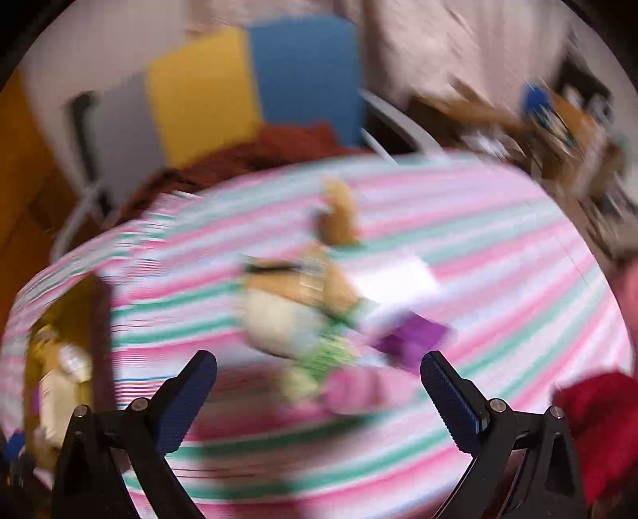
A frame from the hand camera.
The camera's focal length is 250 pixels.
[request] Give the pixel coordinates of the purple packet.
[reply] (415,339)
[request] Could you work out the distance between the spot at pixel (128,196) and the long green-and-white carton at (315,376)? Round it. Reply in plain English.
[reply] I can't see the long green-and-white carton here.
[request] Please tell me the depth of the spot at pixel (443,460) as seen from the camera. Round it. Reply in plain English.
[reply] Relative to the camera, the spot at pixel (443,460) sits at a depth of 6 inches.
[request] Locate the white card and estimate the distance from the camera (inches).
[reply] (395,288), 10 inches
